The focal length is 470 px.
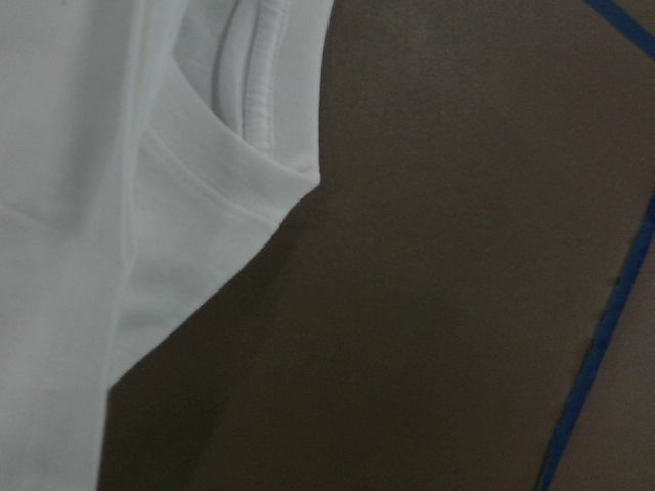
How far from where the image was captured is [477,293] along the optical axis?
7.93 inches

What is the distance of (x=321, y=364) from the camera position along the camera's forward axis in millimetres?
181

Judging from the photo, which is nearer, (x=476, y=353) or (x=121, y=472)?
(x=121, y=472)

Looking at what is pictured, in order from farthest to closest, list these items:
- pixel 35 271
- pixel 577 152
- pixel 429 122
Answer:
pixel 577 152
pixel 429 122
pixel 35 271

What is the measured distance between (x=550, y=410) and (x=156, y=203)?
0.618 ft

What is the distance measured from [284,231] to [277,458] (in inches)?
3.32

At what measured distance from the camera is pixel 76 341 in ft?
0.503

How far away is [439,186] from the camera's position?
0.196 metres

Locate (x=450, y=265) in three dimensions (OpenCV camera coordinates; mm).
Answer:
(51, 9, 198)

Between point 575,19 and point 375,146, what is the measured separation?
4.71 inches

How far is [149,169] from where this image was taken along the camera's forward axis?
161mm

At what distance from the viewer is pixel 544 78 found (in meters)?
0.212

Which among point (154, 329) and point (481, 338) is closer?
point (154, 329)

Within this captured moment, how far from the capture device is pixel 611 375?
0.730 feet

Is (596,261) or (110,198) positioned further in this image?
(596,261)

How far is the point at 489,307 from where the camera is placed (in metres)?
0.203

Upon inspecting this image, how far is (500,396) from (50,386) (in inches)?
6.81

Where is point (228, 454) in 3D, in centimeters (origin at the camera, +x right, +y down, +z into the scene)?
(-3.6, 7.6, 17.0)

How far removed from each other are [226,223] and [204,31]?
0.069m

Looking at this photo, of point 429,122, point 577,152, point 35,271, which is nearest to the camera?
point 35,271

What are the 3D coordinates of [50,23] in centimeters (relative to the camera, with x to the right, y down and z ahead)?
(-9.0, -7.1, 15.2)

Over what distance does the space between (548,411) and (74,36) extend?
0.781 ft

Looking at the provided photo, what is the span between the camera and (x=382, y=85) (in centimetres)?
18.9
